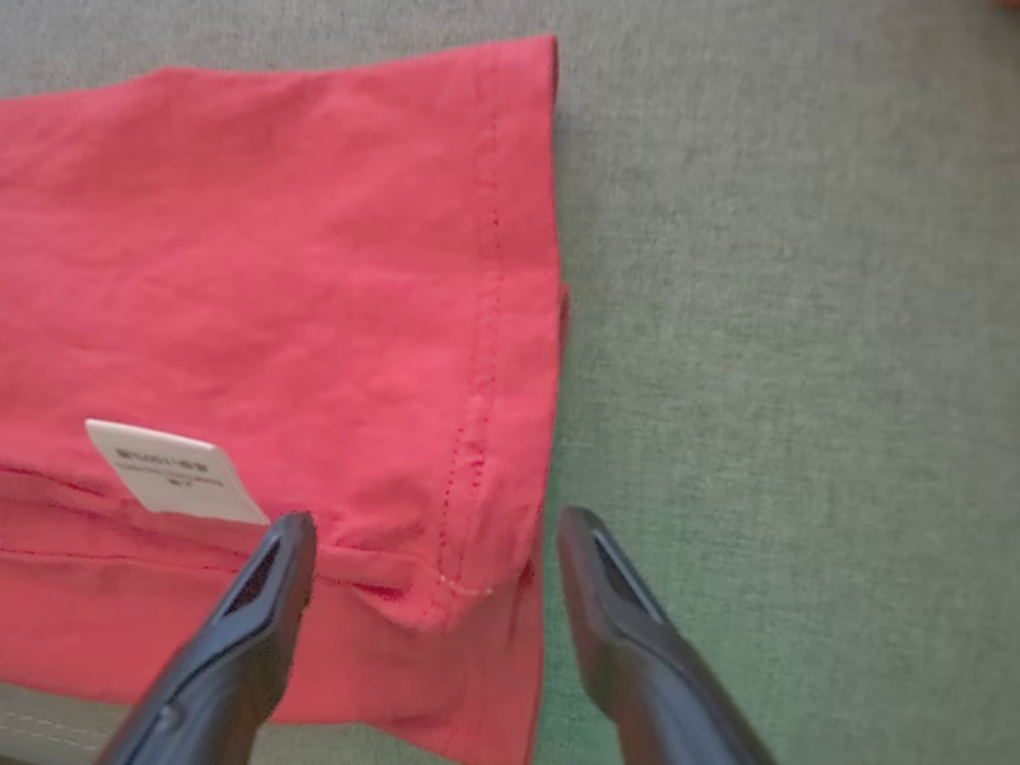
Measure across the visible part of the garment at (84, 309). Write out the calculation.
Actual span ≈ 15.3 cm
Endpoints: (84, 91), (84, 695)
Span in pixels = 695 - 91 = 604 px
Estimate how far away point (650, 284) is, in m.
0.14
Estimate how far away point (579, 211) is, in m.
0.14
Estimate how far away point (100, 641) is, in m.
0.15
